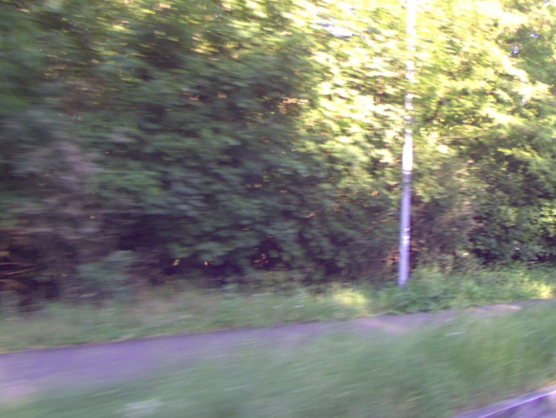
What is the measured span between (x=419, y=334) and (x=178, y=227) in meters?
4.62

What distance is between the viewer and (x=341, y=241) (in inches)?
516

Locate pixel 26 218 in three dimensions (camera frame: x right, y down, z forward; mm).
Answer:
(-3476, 133, 8570)

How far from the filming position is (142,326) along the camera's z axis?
25.9 ft

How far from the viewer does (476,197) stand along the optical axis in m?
15.3

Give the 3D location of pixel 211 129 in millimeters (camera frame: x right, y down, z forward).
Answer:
(-1041, -1186, 9680)

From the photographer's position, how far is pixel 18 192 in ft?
27.7

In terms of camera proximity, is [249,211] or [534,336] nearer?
[534,336]

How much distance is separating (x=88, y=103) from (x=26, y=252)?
8.12 ft

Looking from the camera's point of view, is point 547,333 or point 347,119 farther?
point 347,119

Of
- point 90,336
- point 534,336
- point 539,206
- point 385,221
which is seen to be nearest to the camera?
point 534,336

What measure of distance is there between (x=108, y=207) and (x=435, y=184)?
25.7 ft

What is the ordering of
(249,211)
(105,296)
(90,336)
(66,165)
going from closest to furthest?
(90,336), (66,165), (105,296), (249,211)

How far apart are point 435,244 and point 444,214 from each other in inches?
37.0

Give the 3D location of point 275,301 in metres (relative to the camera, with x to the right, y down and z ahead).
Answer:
(-0.04, 1.45, 9.78)

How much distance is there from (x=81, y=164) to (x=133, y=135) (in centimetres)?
94

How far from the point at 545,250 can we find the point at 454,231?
4.49 meters

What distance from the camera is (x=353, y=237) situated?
1258 centimetres

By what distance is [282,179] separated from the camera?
37.6ft

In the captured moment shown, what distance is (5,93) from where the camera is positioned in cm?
853

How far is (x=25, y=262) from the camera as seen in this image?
9335 mm

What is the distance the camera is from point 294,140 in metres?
10.5

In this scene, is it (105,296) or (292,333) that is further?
(105,296)
